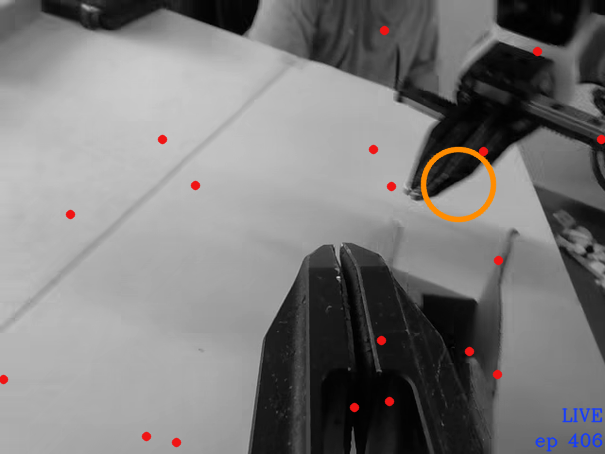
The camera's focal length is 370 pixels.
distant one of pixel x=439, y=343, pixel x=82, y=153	Pixel x=82, y=153
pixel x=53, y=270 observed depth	21.9 cm
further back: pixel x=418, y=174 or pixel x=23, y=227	Pixel x=23, y=227
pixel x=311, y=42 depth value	81.0 cm
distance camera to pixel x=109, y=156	30.7 cm
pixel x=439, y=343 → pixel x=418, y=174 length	15.2 cm
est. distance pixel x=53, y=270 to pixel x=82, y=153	12.2 cm
